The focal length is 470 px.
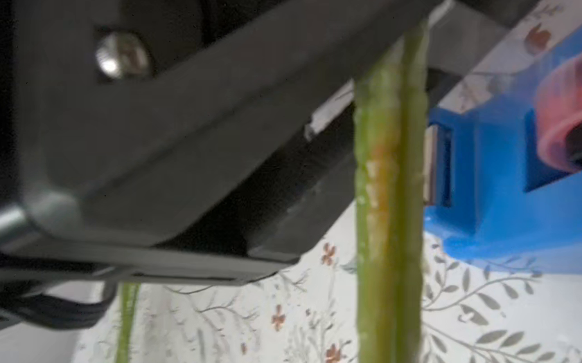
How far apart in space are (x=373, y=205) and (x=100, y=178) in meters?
0.038

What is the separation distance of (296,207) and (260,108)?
3.3 centimetres

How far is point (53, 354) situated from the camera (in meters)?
0.744

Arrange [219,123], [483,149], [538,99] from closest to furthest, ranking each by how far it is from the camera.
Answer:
[219,123] < [538,99] < [483,149]

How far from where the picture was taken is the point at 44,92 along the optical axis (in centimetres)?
7.5

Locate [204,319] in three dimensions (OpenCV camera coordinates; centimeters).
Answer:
(-6.0, 9.7, 36.4)

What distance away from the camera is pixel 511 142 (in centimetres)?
11.8

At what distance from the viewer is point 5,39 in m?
0.082

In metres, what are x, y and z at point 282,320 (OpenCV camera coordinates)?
(-0.003, 0.075, 0.273)

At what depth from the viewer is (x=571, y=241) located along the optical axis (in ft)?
0.315

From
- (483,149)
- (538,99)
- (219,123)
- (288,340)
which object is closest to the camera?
(219,123)

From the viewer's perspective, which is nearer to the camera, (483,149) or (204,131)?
(204,131)

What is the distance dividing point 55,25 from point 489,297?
0.145 metres

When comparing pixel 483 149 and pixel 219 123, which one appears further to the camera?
pixel 483 149

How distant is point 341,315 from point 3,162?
0.177 meters

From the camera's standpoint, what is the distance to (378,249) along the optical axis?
0.068 m

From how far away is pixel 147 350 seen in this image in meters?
0.455

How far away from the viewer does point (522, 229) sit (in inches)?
4.22

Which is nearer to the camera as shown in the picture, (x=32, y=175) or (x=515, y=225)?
(x=32, y=175)

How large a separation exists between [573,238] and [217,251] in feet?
0.259

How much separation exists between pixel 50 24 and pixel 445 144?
0.099 meters

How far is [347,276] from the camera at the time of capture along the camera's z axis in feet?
0.757

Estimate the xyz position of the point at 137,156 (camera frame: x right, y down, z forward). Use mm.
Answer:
(-20, -3, 70)
